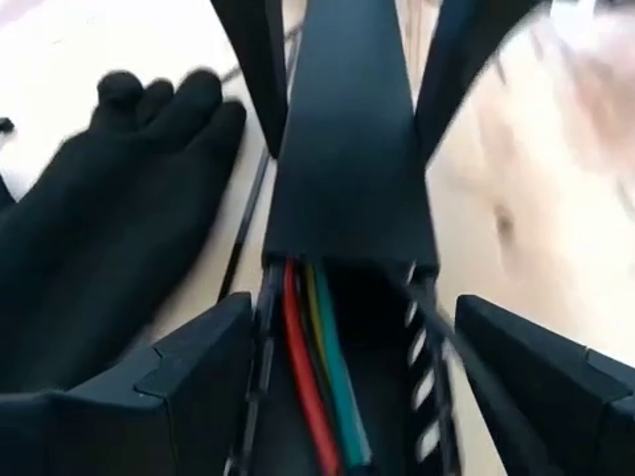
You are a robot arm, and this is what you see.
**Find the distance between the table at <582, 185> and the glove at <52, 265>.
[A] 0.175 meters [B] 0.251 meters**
B

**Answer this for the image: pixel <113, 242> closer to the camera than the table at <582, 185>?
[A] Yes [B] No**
A

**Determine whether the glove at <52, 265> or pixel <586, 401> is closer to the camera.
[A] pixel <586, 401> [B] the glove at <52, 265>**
A

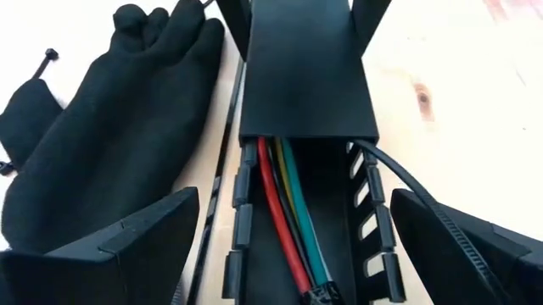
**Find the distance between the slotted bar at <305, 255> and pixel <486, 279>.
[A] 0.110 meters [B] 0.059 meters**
B

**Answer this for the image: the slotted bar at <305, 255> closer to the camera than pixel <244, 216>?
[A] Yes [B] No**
B

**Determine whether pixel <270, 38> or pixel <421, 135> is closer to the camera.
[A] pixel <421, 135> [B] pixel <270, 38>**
B

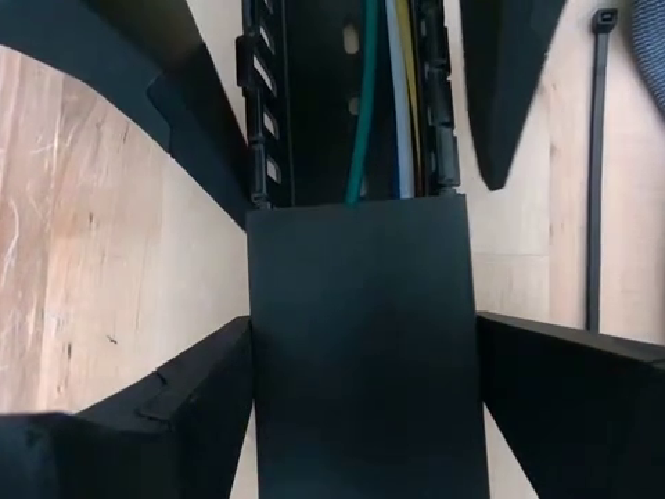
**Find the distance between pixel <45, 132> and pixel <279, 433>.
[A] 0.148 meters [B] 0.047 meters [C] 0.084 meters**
A

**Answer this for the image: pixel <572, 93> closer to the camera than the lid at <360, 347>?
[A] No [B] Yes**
A

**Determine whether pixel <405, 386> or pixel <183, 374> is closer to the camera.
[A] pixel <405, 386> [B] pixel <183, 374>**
B

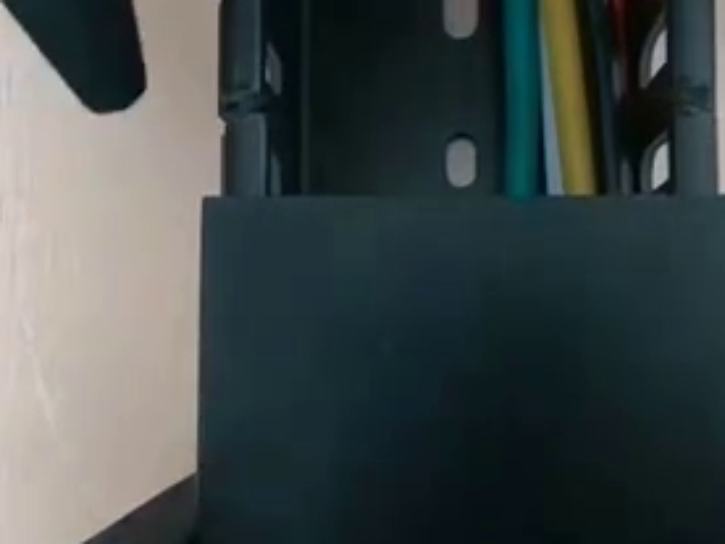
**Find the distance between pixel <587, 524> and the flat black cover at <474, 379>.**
0.014 meters

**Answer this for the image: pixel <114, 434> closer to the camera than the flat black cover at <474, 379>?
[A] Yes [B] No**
B

